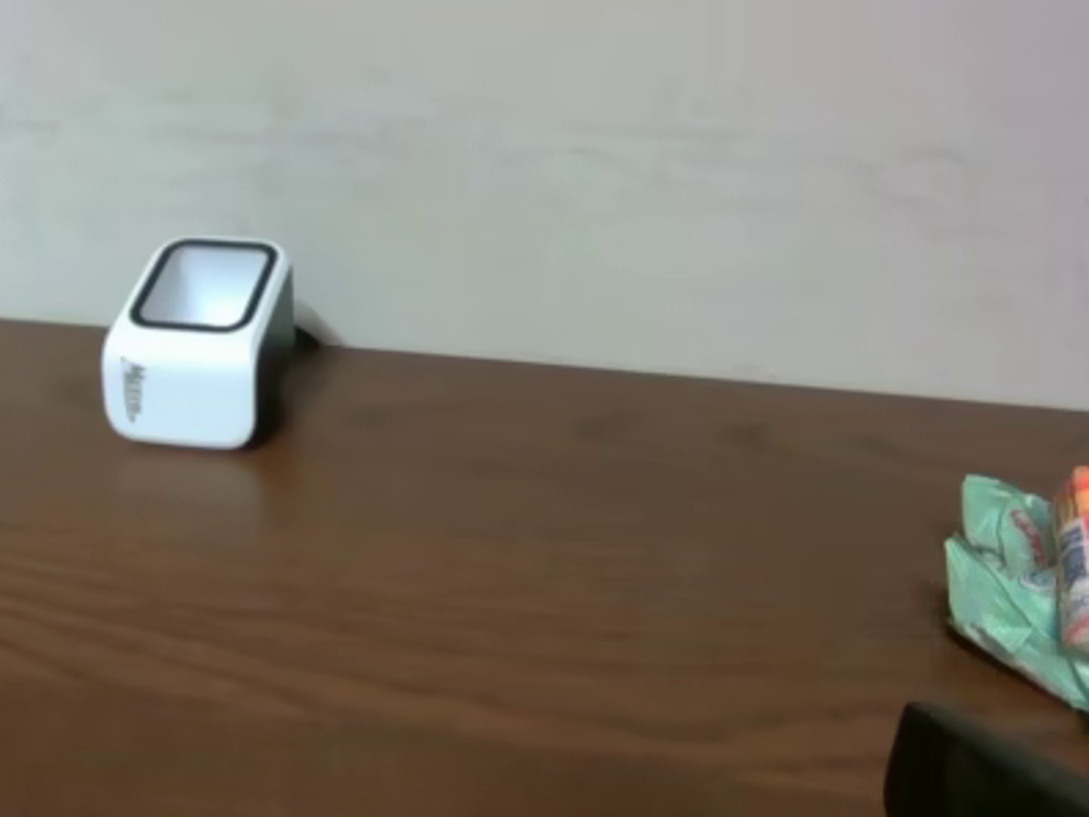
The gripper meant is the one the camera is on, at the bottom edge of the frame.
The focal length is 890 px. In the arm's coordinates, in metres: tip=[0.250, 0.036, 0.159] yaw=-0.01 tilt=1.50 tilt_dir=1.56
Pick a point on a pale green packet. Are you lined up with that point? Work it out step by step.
Pale green packet: at (1002, 552)
Spot straight below the gripper: below the image
Gap right in the image ≈ 0.248 m
Gap up in the image ≈ 0.250 m
Image right, in the arm's axes = (cos(yaw), sin(yaw)) = (cos(-0.01), sin(-0.01)) = (1.000, -0.010)
Image up, in the arm's axes = (-sin(yaw), cos(yaw)) = (0.010, 1.000)
Move = gap right × image right + gap up × image up = 0.248 × (1.000, -0.010) + 0.250 × (0.010, 1.000) = (0.251, 0.248) m
New position = tip + move = (0.250, 0.036) + (0.251, 0.248) = (0.501, 0.284) m
Distance to move = √(0.251² + 0.248²) = 0.353 m
Lined up (within 0.02 m)? 0.353 ≥ 0.02, so no
